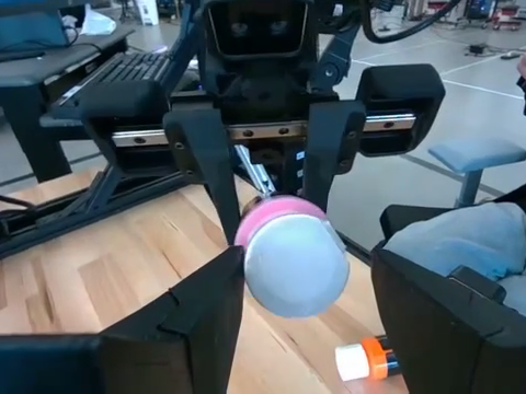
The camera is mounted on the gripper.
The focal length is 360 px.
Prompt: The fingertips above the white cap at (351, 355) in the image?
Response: yes

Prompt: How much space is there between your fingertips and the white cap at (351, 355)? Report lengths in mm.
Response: 224 mm

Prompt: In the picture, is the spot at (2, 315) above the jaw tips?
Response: no

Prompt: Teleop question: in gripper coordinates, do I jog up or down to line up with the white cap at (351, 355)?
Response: down

